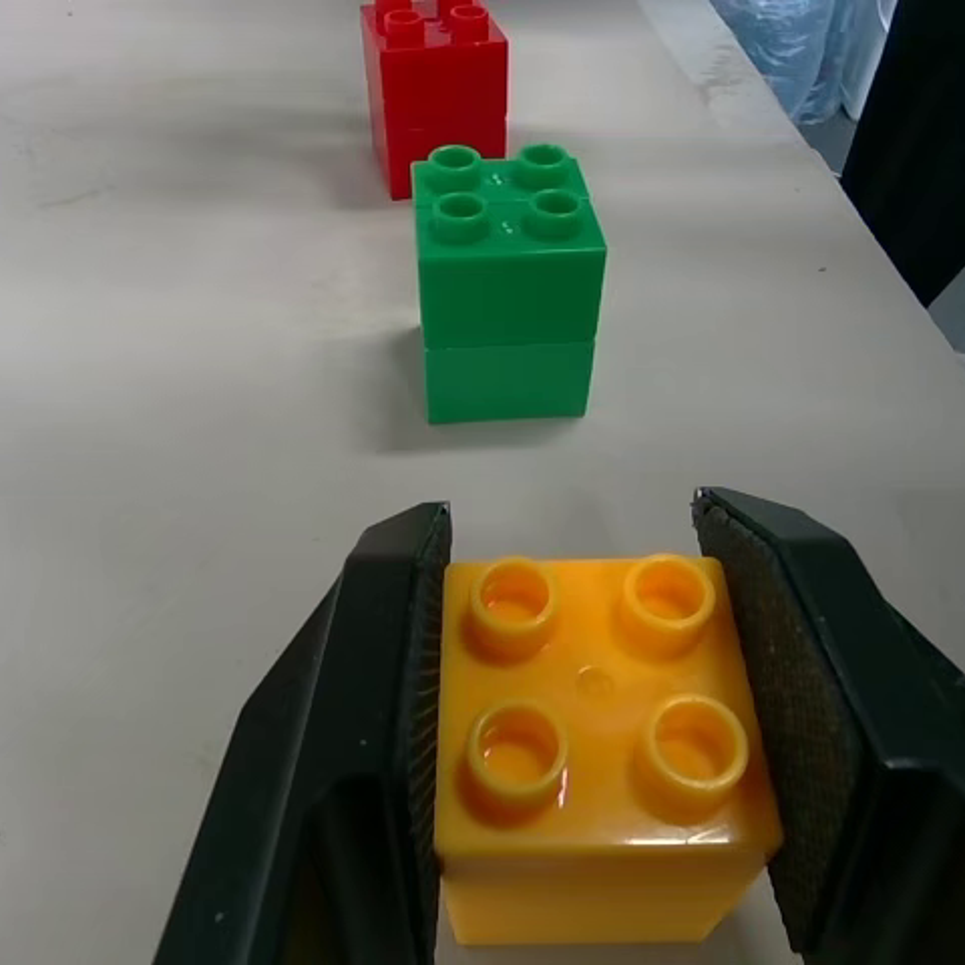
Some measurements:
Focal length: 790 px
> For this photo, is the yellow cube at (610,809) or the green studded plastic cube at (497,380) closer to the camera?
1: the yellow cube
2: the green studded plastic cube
1
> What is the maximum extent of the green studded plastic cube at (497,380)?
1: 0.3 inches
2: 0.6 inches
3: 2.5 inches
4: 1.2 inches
4
